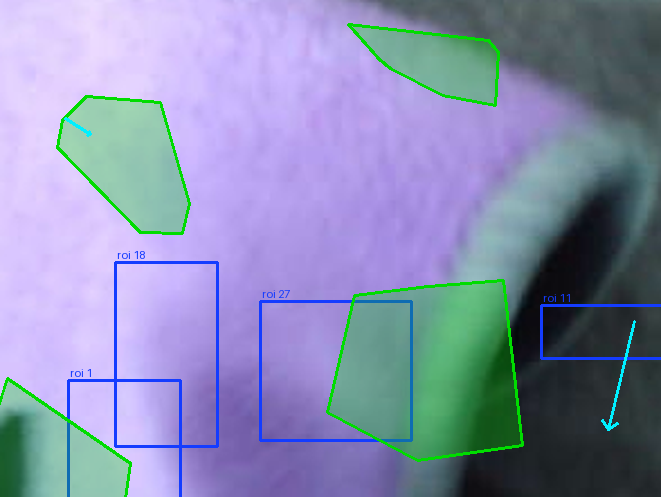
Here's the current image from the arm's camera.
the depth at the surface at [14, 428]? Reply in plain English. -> The depth is 12.3 cm.
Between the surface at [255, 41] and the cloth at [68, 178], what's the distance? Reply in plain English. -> Somewhere around 4.1 cm.
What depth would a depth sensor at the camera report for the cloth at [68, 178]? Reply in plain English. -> Its depth is about 14.4 cm.
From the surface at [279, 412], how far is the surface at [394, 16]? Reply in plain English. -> Close to 4.9 cm.
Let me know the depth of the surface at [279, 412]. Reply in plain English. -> It's 11.7 cm away.
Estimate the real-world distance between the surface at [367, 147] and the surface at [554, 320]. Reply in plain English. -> About 2.7 cm.
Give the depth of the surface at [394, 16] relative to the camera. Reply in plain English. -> Around 12.3 cm.
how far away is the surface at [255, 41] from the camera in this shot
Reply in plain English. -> Somewhere near 11.8 cm.
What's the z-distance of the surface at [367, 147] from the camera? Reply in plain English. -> That's 11.0 cm.
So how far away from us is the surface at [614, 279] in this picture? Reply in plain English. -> 11.0 cm from the camera.
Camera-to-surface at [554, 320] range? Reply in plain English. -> 11.1 cm from the camera.
